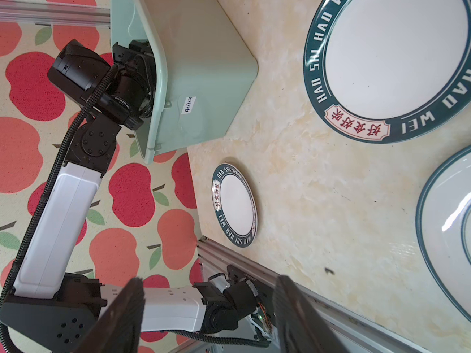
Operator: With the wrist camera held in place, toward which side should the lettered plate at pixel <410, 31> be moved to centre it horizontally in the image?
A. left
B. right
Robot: A.
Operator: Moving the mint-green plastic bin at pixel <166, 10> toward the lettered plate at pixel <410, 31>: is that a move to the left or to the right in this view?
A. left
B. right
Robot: B.
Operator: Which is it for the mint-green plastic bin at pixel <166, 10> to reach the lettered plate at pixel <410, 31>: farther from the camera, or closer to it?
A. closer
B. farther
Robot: A.
